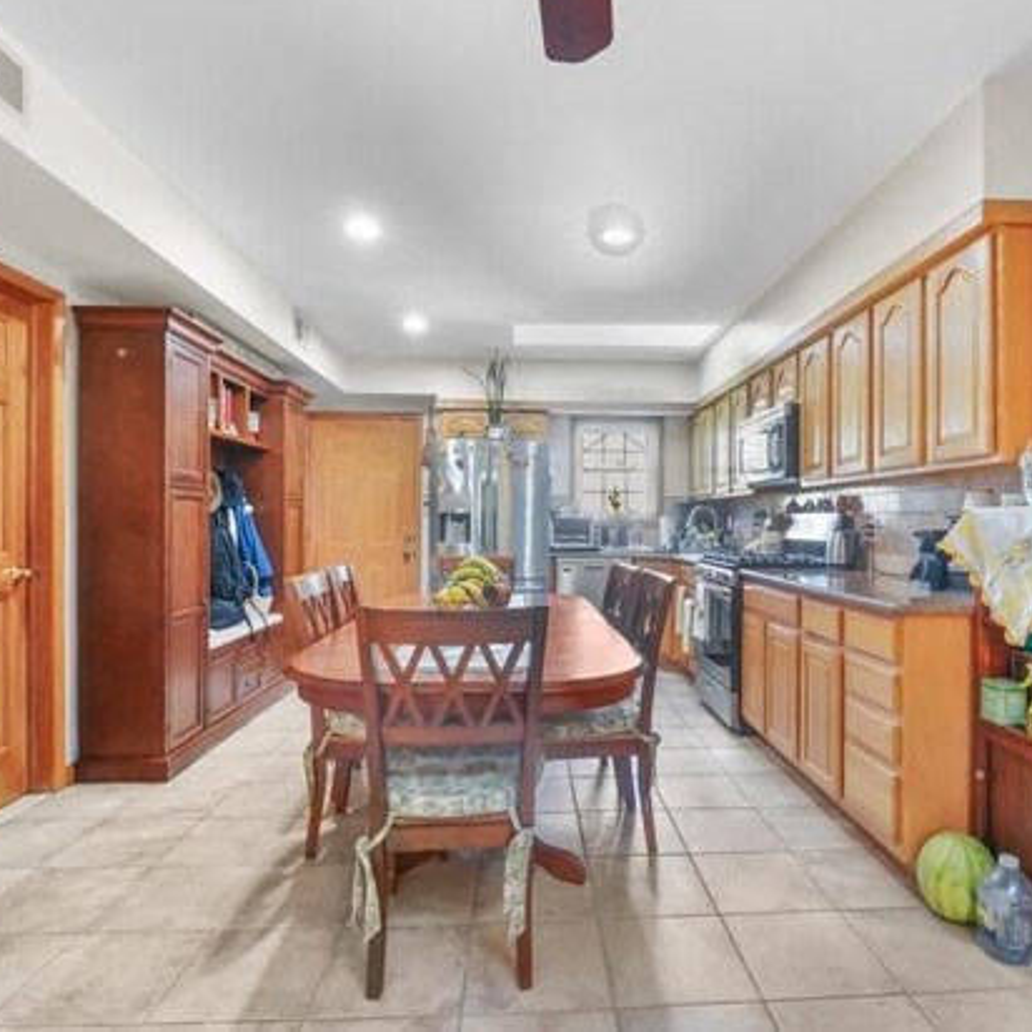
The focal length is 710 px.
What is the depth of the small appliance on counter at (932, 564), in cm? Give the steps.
Opposite edges: (930, 529), (930, 590)
Real size ≈ 24.2 cm
Size in the image = 590 − 529 = 61 px
Depth = focal length × real size / size in the image = 710 × 24.2 / 61 = 281.7 cm
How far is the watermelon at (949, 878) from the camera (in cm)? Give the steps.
Opposite edges: (954, 830), (955, 924)
Real size ≈ 27.0 cm
Size in the image = √((955 − 954)² + (924 − 830)²) = 94 px
Depth = focal length × real size / size in the image = 710 × 27.0 / 94 = 203.9 cm
